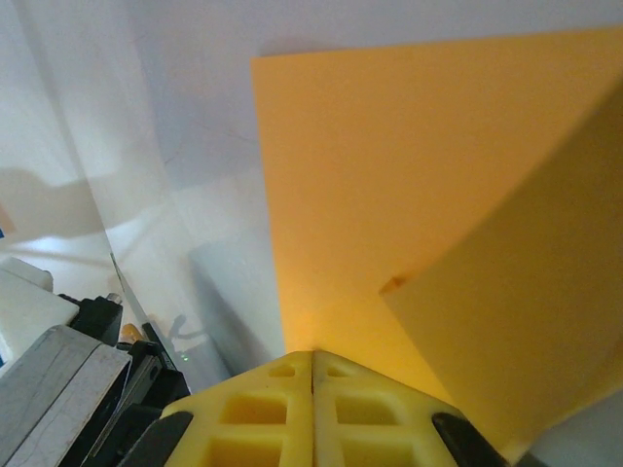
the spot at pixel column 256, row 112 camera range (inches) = 4
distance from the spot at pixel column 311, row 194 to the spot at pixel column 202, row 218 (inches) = 3
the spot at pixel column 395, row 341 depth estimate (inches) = 3
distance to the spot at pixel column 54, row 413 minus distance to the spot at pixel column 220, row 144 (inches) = -1
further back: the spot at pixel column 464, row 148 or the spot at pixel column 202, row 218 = spot at pixel column 202, row 218
